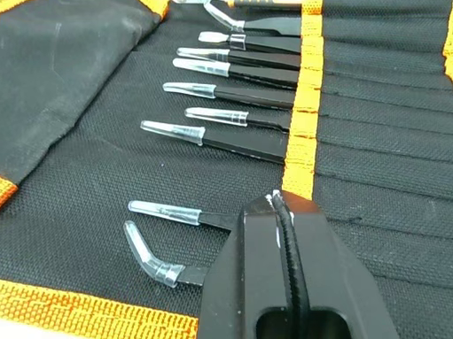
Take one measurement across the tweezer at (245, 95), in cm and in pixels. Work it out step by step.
Real size: about 5.8 cm
Endpoints: (163, 89), (293, 100)
Apparent size = sqrt((293 - 163)^2 + (100 - 89)^2) = 130 px
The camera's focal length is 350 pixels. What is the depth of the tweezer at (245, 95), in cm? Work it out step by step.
Depth = focal length * real size / apparent size = 350 * 5.8 / 130 = 15.6 cm
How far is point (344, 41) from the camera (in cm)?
16.9
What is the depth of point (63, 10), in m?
0.18
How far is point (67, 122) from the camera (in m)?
0.14
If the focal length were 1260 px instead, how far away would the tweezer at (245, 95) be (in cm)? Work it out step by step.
Depth = focal length * real size / apparent size = 1260 * 5.8 / 130 = 56.2 cm
